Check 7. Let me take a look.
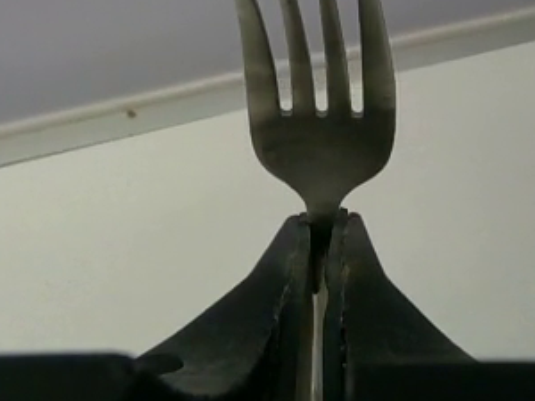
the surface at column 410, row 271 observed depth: 396 millimeters
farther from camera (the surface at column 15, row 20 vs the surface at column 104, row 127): the surface at column 104, row 127
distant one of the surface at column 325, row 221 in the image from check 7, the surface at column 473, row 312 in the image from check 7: the surface at column 473, row 312 in the image from check 7
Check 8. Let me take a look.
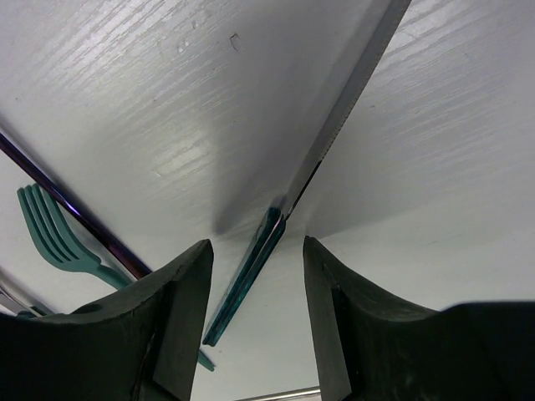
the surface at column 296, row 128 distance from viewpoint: 118 millimeters
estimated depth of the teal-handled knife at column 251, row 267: 166 millimeters
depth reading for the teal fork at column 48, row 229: 146 millimeters
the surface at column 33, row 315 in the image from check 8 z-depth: 201 millimeters
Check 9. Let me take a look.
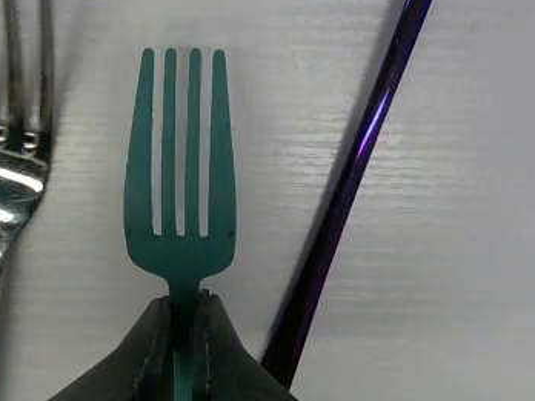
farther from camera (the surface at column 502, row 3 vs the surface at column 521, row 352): the surface at column 521, row 352
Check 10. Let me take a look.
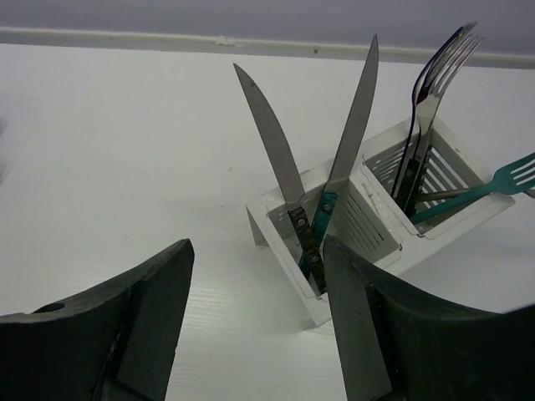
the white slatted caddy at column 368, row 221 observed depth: 277 millimeters
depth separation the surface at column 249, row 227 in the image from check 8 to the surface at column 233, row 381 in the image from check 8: 111 millimeters
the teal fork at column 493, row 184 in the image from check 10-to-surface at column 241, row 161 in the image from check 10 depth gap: 168 millimeters
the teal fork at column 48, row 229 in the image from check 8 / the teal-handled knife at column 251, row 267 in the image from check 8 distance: 94 millimeters
